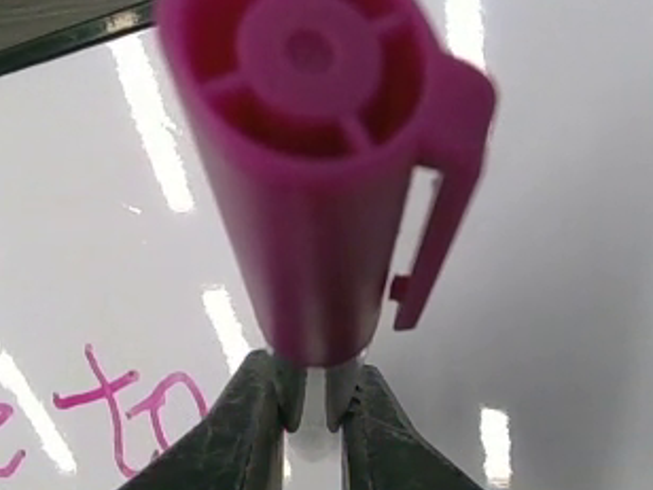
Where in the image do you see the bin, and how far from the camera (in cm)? bin not found
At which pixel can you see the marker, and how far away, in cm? (x=314, y=132), 5.4 centimetres
